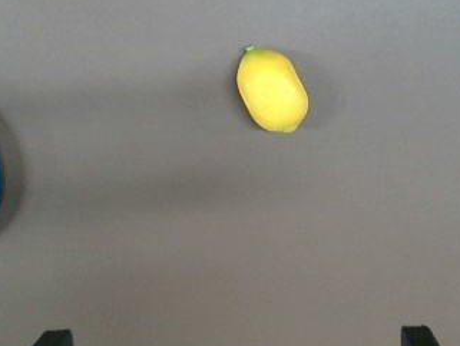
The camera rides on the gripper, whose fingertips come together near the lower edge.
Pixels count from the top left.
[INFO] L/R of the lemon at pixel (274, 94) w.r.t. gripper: right
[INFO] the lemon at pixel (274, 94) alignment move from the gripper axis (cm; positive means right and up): (1, 5)
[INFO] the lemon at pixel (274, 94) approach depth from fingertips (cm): 37
